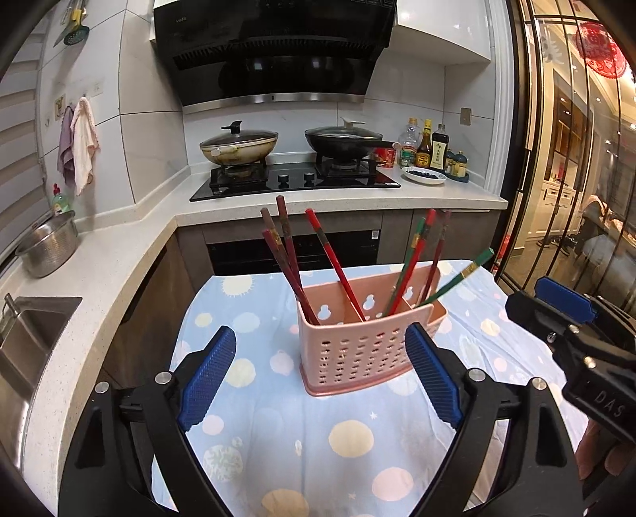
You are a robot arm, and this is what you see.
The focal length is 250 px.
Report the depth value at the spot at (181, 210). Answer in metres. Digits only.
0.679
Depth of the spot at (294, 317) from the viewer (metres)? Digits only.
0.406
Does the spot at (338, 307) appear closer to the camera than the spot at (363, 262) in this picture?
Yes
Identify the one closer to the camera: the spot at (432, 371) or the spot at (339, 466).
spot at (432, 371)
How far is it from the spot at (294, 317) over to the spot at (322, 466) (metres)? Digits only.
0.249
